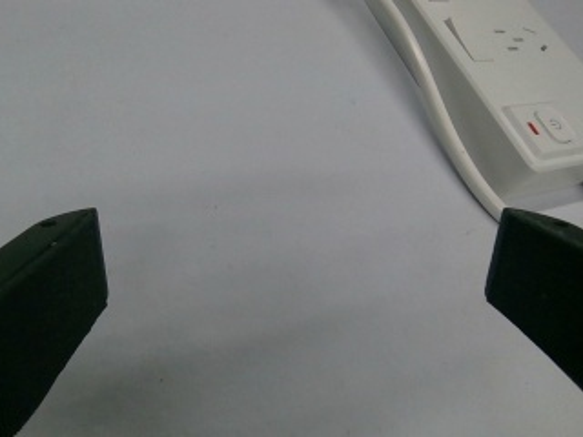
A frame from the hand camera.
Operator: Depth-wise, the surface at x=243, y=279 or the surface at x=436, y=186: which comes first?
Robot: surface at x=243, y=279
Operator: Depth-wise, the surface at x=250, y=150 or the surface at x=155, y=321: which comes first?
Robot: surface at x=155, y=321
Operator: Depth-wise, the surface at x=556, y=108 or the surface at x=372, y=28: which comes first?
Robot: surface at x=556, y=108
Operator: Between the rocker switch @ x=552, y=128 and the surface at x=155, y=321, how far is it (cm)? Just the number.
Robot: 18.0
Operator: Please report the distance between the lens and the rocker switch @ x=552, y=128. Give it in cm. Just the number.
Robot: 17.7
Operator: Is distance camera to the surface at x=567, y=179 smaller than 9.4 cm?
Robot: no
Operator: how far is the surface at x=436, y=186 from the surface at x=250, y=150 in real life
Give it in cm. Just the number.
Robot: 8.5
